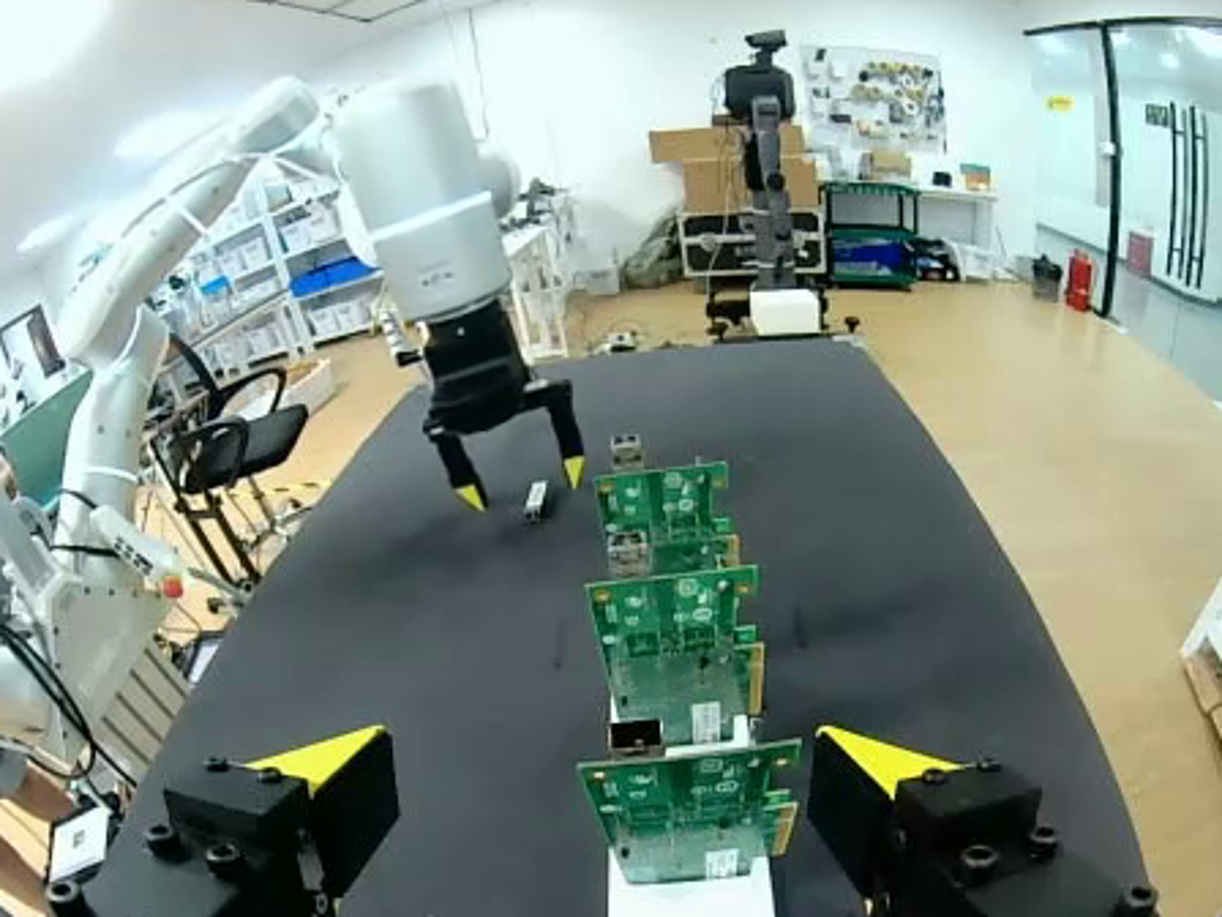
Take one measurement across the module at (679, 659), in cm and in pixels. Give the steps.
Physical size: about 6.6 cm
Edges: (607, 667), (761, 651)
Size in pixels = sqrt((761 - 607)^2 + (667 - 651)^2) = 155 px
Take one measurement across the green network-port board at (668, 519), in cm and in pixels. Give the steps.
Physical size: about 5.8 cm
Edges: (602, 527), (716, 514)
Size in pixels = sqrt((716 - 602)^2 + (527 - 514)^2) = 115 px
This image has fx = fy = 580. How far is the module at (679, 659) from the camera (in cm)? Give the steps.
Depth = focal length * physical size / size in pixels = 580 * 6.6 / 155 = 24.7 cm
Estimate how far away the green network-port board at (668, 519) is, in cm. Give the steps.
Depth = focal length * physical size / size in pixels = 580 * 5.8 / 115 = 29.3 cm
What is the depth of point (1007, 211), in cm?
318.2
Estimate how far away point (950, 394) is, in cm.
207.5
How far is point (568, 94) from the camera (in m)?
2.813
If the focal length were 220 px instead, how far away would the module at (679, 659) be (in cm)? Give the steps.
Depth = focal length * physical size / size in pixels = 220 * 6.6 / 155 = 9.4 cm
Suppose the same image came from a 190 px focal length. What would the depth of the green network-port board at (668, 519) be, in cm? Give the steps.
Depth = focal length * physical size / size in pixels = 190 * 5.8 / 115 = 9.6 cm
